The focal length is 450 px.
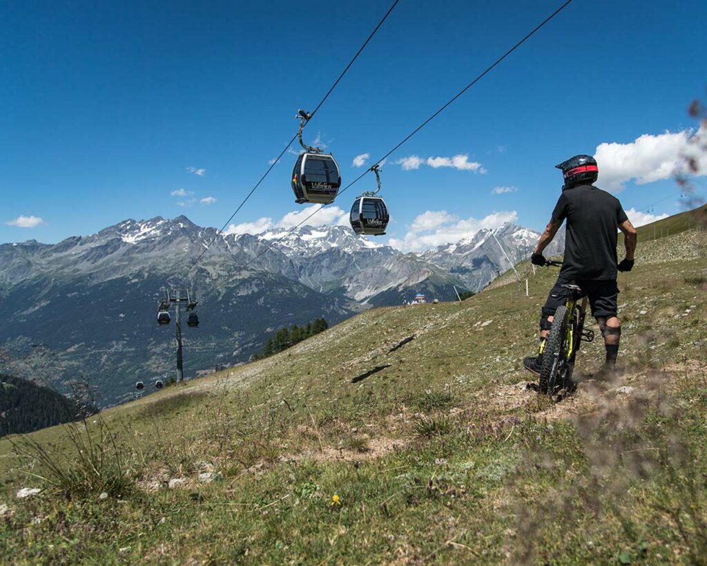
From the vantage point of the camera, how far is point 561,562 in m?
3.24

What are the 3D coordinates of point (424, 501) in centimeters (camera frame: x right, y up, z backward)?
(72, -220, -454)

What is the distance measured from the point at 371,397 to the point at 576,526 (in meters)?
9.22

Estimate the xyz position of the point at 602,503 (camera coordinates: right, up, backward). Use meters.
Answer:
(2.07, -1.83, -3.76)

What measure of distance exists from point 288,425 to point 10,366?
16.8 ft

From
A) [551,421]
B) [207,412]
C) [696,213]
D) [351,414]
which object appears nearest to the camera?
[696,213]

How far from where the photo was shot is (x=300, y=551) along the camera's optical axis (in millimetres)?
3977

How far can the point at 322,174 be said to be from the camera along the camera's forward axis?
24.6 m

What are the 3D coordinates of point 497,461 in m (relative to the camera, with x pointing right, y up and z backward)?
(1.67, -2.06, -5.23)

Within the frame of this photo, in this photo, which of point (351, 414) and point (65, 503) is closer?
point (65, 503)

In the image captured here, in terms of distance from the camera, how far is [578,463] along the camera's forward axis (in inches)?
187

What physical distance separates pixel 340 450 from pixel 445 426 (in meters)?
1.65

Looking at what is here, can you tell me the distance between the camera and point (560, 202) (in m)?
7.12

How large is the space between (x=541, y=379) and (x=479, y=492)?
3.48 m

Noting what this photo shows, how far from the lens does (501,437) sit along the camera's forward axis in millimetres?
6078

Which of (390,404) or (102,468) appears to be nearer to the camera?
(102,468)

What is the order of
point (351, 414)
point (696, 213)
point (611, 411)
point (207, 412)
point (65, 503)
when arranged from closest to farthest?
point (696, 213) → point (611, 411) → point (65, 503) → point (351, 414) → point (207, 412)

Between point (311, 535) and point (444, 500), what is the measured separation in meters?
1.35

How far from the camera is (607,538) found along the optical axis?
3383mm

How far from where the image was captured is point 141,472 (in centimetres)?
647

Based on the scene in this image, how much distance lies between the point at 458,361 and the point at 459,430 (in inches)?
429

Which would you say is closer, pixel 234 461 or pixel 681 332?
pixel 234 461

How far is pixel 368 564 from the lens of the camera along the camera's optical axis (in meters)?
3.68
